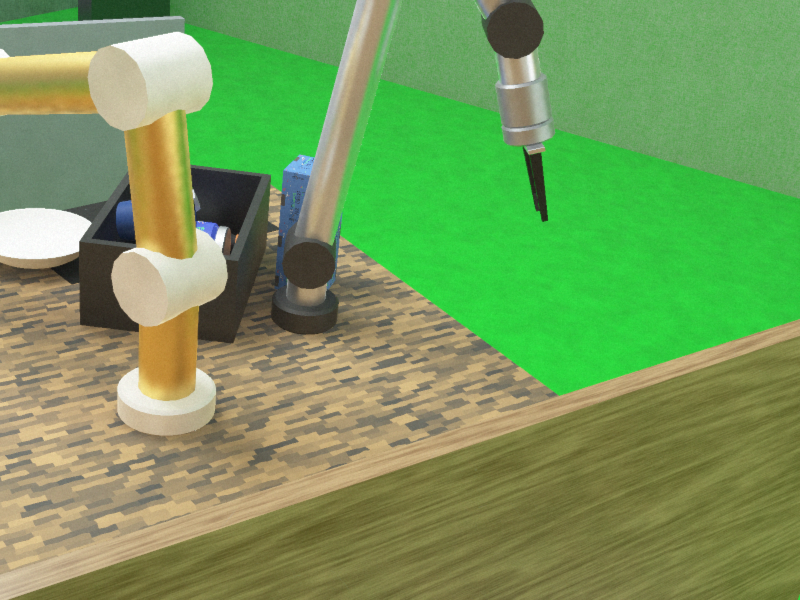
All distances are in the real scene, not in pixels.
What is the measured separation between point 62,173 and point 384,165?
2.030 meters

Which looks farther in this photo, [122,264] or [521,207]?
[521,207]

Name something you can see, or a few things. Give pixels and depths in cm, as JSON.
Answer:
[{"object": "bowl", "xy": [40, 237], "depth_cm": 167.3}]

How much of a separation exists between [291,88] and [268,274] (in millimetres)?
3187

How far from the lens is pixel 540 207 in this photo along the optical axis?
1.469 m

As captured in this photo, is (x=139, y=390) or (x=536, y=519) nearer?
(x=536, y=519)

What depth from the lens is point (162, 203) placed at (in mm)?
1183

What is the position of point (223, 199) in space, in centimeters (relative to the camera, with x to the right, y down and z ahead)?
(-26.4, -15.0, 170.0)

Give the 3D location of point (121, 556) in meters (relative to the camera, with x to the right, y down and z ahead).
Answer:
(-0.154, 0.142, 0.628)

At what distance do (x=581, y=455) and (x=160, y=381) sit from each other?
0.586 meters

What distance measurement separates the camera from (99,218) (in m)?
1.488

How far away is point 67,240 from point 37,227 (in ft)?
0.174

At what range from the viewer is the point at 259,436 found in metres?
1.306

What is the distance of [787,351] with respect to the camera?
0.966 metres

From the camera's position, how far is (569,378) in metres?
2.892

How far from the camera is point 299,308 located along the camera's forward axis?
1515 millimetres

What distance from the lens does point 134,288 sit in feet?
3.993

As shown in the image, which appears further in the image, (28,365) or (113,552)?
(28,365)
